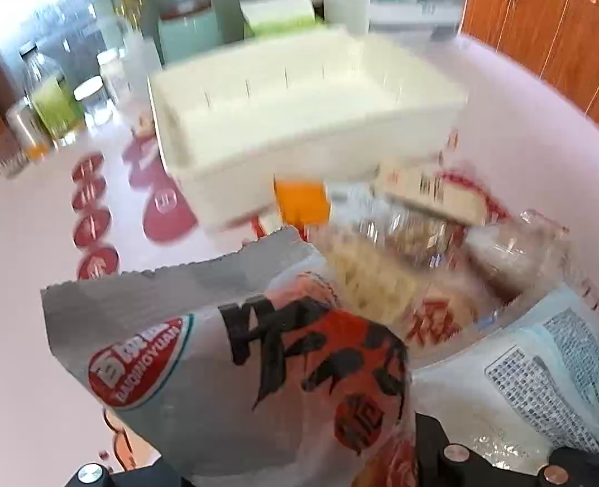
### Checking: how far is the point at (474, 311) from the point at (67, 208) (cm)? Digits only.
48.6

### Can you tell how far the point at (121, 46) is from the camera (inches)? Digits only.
17.3

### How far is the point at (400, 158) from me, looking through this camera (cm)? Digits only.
36.0

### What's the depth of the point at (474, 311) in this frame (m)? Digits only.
0.266

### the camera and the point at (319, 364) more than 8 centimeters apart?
no

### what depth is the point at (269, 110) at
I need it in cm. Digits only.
44.7

